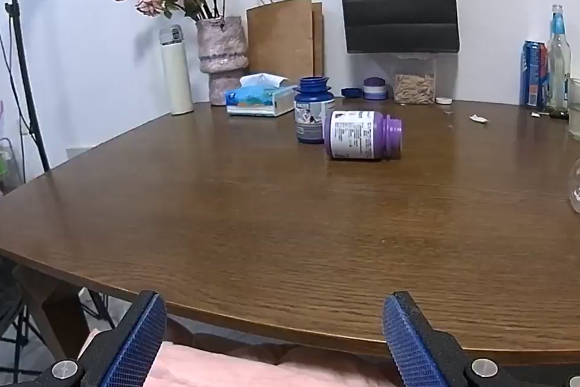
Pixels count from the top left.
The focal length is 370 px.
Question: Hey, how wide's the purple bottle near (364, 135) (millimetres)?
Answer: about 62 mm

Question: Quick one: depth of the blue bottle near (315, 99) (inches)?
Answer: about 20.9 in

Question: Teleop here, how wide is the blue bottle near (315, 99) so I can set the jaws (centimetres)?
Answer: about 5.8 cm

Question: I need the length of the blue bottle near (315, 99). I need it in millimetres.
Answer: about 102 mm

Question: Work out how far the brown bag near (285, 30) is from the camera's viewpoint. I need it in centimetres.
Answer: about 84.1 cm

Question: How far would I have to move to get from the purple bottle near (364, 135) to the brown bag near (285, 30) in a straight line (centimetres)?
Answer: about 52.1 cm

